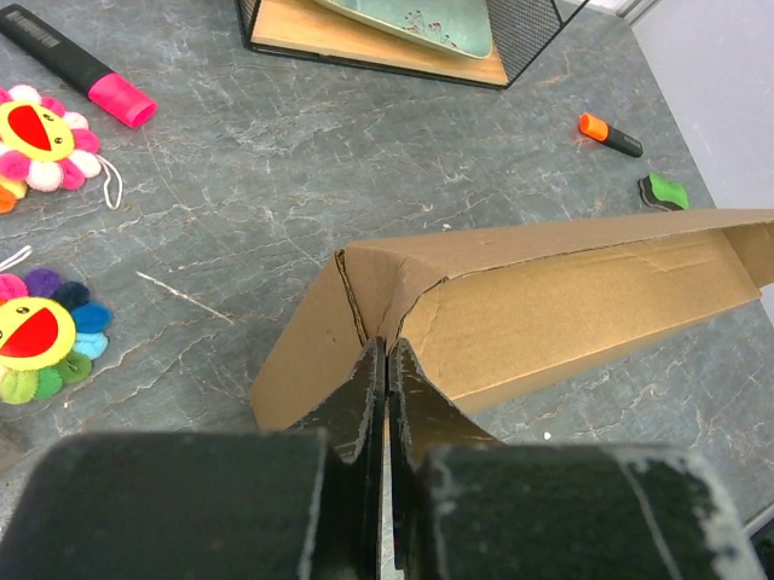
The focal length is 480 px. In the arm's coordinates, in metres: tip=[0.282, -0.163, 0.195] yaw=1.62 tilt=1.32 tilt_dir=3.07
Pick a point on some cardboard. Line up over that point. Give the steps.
Cardboard: pixel (506, 311)
Spot straight below the gripper: (264, 426)
Error right in the picture ≈ 0.063 m
Error up in the picture ≈ 0.031 m
Picture right, in the arm's axes = (cos(yaw), sin(yaw)) = (cos(1.62), sin(1.62)) = (-0.049, 0.999)
Picture up, in the arm's axes = (-sin(yaw), cos(yaw)) = (-0.999, -0.049)
Move = error right × picture right + error up × picture up = 0.063 × (-0.049, 0.999) + 0.031 × (-0.999, -0.049) = (-0.034, 0.061) m
New position = tip + move = (0.282, -0.163) + (-0.034, 0.061) = (0.248, -0.102) m
Length of the move = √((-0.034)² + 0.061²) = 0.070 m
Lined up before moving (within 0.02 m)? 0.070 ≥ 0.02, so no
